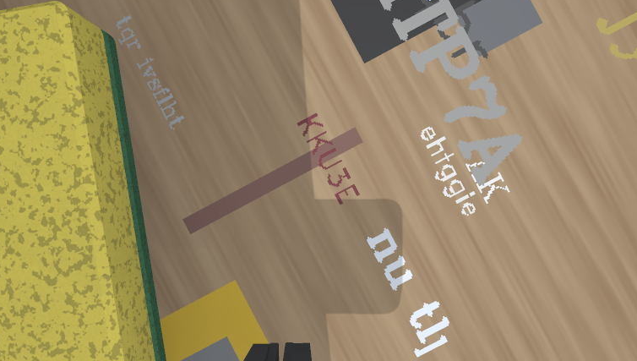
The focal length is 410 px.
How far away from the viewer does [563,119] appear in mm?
128

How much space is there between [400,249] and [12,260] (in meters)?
0.108

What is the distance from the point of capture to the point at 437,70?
12.9 cm

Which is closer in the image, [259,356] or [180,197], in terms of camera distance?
[259,356]

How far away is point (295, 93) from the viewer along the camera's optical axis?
131 mm

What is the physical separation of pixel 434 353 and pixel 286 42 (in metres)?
0.110

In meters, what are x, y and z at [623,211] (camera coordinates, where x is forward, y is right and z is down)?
(0.127, 0.095, 0.010)

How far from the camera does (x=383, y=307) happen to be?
0.129 metres

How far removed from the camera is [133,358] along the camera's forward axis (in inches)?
4.41

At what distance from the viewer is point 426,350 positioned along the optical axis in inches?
5.06

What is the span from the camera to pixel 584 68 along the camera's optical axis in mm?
128

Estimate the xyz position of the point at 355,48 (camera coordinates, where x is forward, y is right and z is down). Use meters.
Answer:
(0.130, 0.012, -0.042)

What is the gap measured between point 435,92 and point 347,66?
0.029 metres

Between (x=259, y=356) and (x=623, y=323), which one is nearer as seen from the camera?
(x=259, y=356)

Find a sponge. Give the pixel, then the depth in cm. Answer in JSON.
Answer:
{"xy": [52, 210], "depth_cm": 10.6}

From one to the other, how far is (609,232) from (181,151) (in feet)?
0.452

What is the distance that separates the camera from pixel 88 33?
0.117 metres
